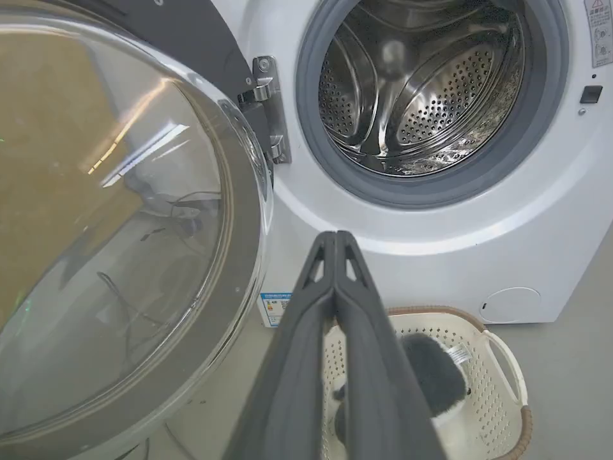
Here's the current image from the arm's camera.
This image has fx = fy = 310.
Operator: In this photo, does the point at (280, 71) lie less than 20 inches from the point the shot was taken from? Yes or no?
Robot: yes
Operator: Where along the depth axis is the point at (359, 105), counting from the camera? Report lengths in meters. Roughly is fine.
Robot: 0.75 meters
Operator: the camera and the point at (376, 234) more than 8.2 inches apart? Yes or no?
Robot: yes
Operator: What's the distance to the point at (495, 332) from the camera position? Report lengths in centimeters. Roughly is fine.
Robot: 63 centimeters
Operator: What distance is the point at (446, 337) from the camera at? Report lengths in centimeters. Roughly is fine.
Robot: 52 centimeters
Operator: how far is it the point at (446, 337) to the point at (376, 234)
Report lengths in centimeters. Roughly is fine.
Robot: 22 centimeters
